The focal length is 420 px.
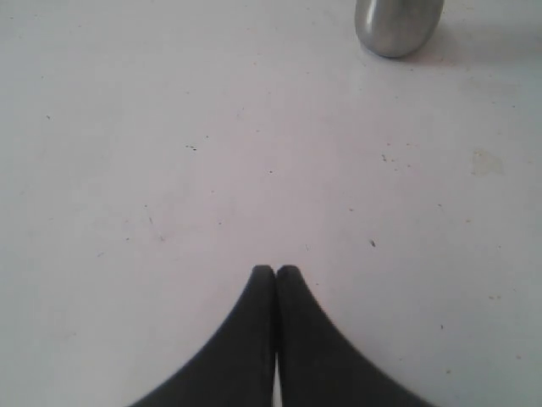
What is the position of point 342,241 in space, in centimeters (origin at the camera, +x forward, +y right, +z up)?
(27.0, 4.7, -3.7)

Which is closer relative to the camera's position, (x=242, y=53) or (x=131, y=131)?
(x=131, y=131)

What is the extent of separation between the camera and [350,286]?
25.0 centimetres

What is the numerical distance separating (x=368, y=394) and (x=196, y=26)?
435 millimetres

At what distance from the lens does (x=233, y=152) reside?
319mm

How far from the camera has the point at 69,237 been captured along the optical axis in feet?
0.882

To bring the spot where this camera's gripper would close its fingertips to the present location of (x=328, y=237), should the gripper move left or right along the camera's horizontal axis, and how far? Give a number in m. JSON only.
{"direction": "right", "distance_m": 0.037}

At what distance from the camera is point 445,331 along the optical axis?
234 mm

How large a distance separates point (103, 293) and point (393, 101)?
0.272m

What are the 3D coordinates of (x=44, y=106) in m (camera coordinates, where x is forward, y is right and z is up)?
(0.352, -0.188, 0.065)

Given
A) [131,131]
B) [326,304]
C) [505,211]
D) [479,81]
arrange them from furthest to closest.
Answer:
[479,81]
[131,131]
[505,211]
[326,304]

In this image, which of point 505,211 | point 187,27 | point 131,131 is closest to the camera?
point 505,211

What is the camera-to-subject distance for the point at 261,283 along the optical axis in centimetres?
10.3

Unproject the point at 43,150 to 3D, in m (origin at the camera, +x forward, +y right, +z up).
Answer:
(0.319, -0.171, 0.026)

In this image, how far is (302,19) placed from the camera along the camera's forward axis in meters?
0.450

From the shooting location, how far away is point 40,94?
36.2 centimetres

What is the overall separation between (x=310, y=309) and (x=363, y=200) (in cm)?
21.0

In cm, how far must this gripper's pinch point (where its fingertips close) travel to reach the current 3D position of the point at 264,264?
13.8

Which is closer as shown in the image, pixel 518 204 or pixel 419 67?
pixel 518 204

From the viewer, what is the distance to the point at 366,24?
1.253 feet

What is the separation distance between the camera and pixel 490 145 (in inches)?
13.07

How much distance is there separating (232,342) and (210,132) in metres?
0.268

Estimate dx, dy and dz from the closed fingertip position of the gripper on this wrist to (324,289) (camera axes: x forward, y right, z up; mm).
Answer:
(128, 31, -30)

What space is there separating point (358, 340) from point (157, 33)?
352mm

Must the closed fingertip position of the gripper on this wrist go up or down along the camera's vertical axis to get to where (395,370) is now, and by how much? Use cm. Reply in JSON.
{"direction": "down", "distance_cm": 6.5}

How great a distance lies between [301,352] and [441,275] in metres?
0.209

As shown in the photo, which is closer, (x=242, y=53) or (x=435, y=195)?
(x=435, y=195)
